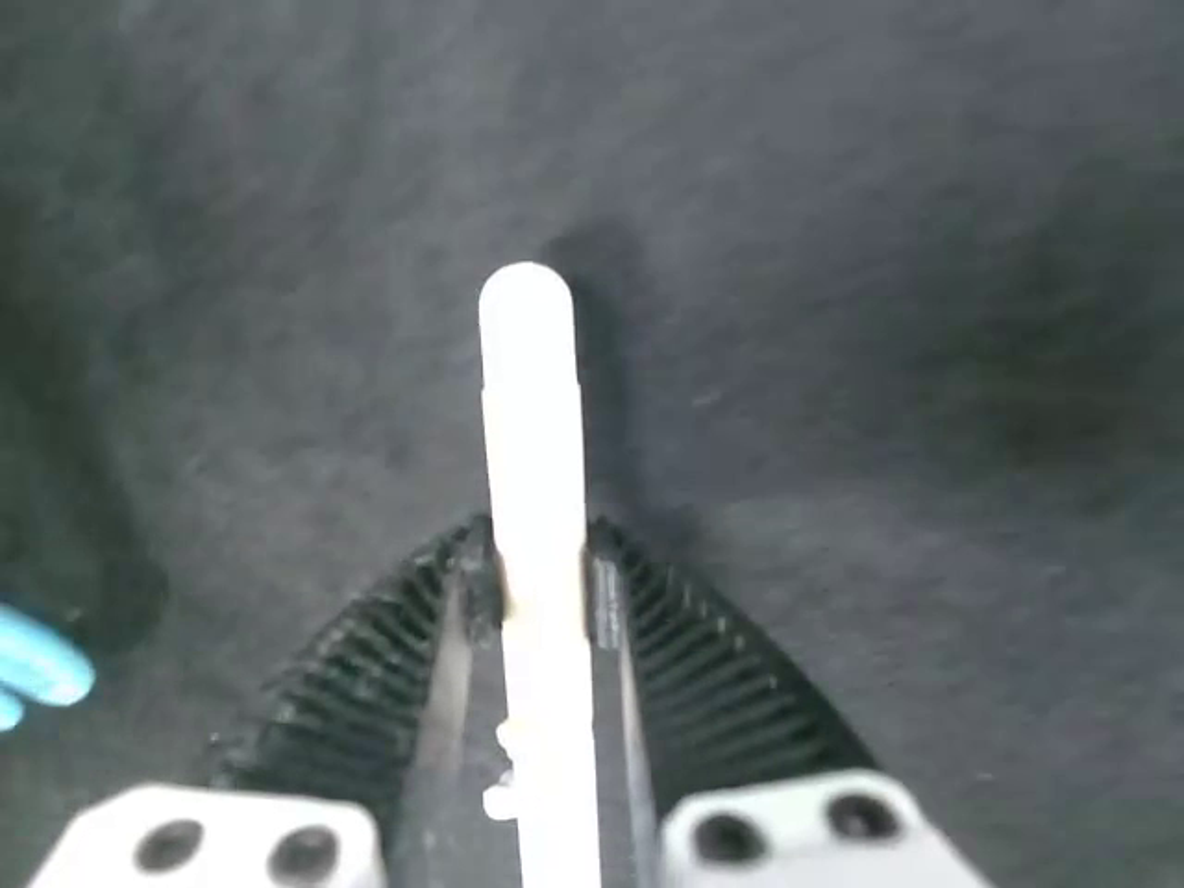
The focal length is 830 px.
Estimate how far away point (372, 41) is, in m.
0.097
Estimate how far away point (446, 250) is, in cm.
11.0
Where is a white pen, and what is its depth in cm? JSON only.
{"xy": [526, 407], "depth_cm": 10.9}
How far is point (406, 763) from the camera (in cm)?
8.6
